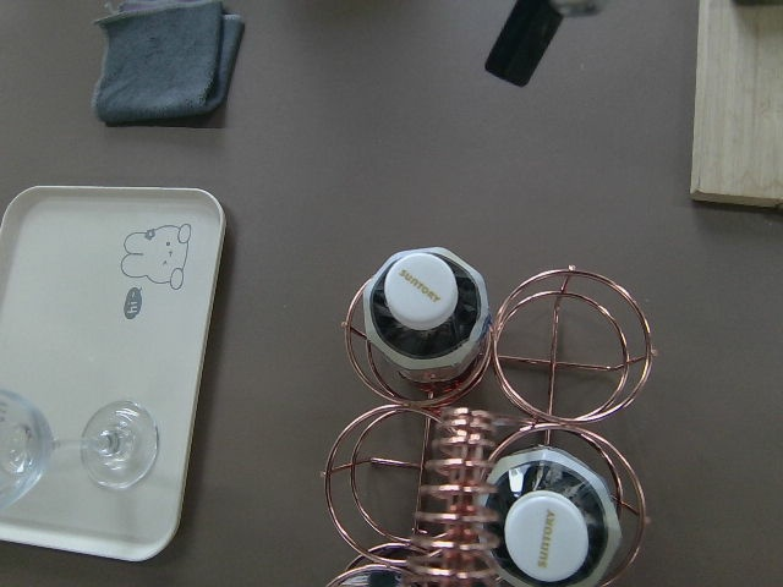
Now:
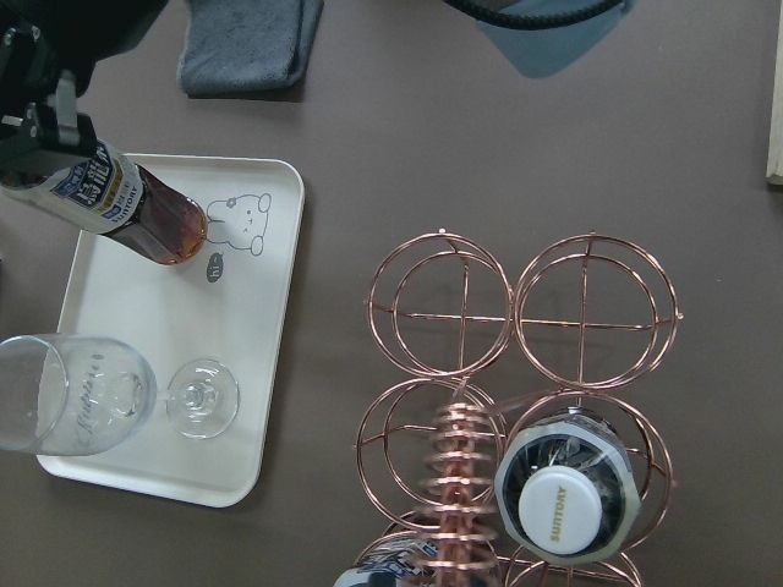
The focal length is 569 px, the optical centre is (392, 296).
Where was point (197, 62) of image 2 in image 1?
[113, 89]
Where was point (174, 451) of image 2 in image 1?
[89, 502]
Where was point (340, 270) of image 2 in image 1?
[264, 302]
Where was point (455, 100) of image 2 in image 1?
[379, 123]
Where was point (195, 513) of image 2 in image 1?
[111, 568]
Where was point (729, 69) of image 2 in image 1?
[650, 86]
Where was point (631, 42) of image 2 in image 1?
[553, 61]
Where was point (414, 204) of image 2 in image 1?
[339, 231]
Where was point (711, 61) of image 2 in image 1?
[632, 79]
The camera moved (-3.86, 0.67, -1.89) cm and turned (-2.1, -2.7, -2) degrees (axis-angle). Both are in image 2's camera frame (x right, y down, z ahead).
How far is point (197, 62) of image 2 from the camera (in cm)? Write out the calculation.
In image 1: (113, 89)
Lens distortion: small
With the camera's turn undone = (113, 89) rotated by (2.1, 2.7, 2) degrees = (149, 61)
Parallax in x = 149 − 197 = -48 px
Pixels from centre = 149 − 392 = -243 px
Depth = (focal length × move right − pixels from centre × move ahead) / parallax = (569 × (-3.86) − (-243) × (-1.89)) / (-48) = (-2196.34 − 459.27) / (-48) = -2655.61 / (-48) = 55.3 cm
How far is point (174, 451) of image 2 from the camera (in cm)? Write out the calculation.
In image 1: (89, 502)
Lens distortion: small
With the camera's turn undone = (89, 502) rotated by (2.1, 2.7, 2) degrees = (120, 464)
Parallax in x = 120 − 174 = -54 px
Pixels from centre = 120 − 392 = -272 px
Depth = (focal length × move right − pixels from centre × move ahead) / parallax = (569 × (-3.86) − (-272) × (-1.89)) / (-54) = (-2196.34 − 514.08) / (-54) = -2710.42 / (-54) = 50.2 cm
